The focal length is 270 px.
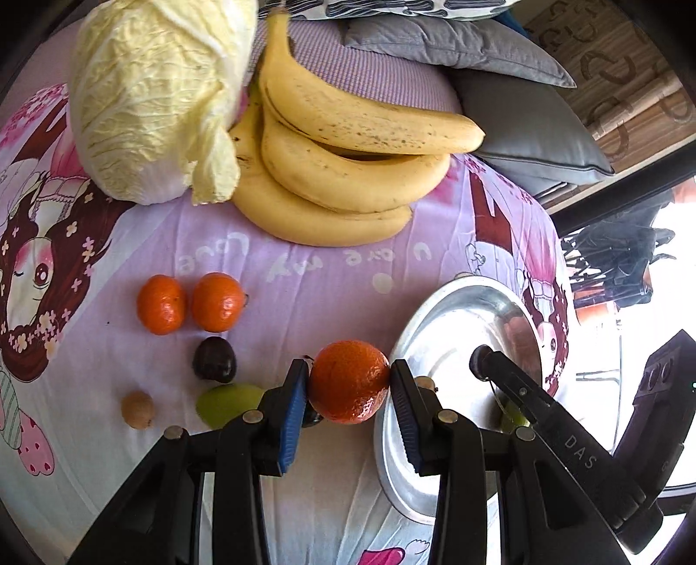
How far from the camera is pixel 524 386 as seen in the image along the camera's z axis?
12.6 centimetres

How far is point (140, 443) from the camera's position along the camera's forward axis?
4.84 inches

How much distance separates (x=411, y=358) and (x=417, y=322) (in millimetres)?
45

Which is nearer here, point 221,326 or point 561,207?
point 221,326

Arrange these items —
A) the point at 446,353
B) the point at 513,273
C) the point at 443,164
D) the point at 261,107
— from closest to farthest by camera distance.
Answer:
the point at 261,107 < the point at 443,164 < the point at 446,353 < the point at 513,273

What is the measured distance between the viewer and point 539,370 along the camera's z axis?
0.807 ft

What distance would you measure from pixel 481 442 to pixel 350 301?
0.152 meters

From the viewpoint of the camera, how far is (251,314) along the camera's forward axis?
17.6cm

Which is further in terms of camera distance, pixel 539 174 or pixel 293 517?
pixel 539 174

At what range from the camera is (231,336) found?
168mm

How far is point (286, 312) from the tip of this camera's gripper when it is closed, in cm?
7.4

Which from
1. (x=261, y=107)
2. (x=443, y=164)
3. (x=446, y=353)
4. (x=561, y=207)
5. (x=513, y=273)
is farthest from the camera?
(x=561, y=207)

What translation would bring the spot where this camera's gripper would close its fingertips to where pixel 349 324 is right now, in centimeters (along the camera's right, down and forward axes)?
(0.2, -1.5, 6.9)

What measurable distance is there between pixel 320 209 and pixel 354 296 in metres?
0.070

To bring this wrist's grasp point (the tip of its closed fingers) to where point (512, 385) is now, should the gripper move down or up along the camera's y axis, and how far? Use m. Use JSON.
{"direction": "down", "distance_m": 0.018}

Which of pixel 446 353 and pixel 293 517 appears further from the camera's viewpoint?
pixel 446 353

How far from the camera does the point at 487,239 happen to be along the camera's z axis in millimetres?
291

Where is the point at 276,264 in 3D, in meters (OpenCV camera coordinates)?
(-0.052, -0.025, 0.190)

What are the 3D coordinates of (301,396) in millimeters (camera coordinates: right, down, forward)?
(-19, 40, 103)

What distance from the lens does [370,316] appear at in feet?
0.677

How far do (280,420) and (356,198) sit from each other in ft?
0.463

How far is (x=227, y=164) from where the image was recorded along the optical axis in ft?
0.342

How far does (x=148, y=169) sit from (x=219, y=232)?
7.8 cm

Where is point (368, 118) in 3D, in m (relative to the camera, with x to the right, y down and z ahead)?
(0.012, -0.106, 0.131)

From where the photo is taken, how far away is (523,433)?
2.49 inches

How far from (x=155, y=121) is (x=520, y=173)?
1.670 ft

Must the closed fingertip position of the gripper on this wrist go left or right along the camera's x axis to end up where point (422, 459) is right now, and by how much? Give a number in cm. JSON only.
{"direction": "right", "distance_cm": 2.2}
